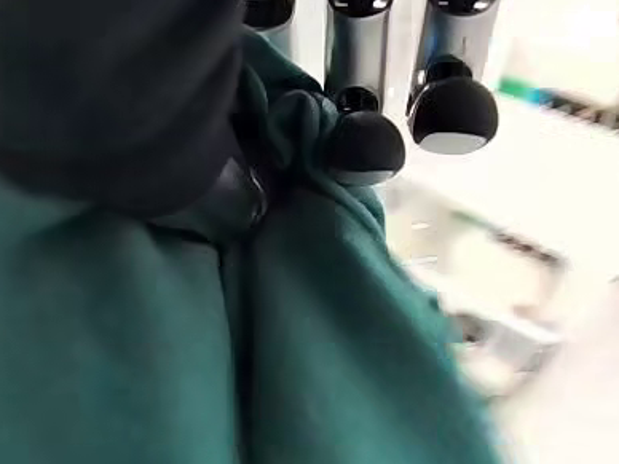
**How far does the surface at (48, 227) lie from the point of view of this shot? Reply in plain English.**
67 mm or so.

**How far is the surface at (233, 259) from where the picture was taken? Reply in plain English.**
It's about 84 mm away.

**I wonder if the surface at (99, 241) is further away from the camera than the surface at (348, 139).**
No

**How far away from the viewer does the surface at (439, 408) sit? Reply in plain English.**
The depth is 79 mm.

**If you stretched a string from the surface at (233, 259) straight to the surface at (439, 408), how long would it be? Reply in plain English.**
Looks like 41 mm.

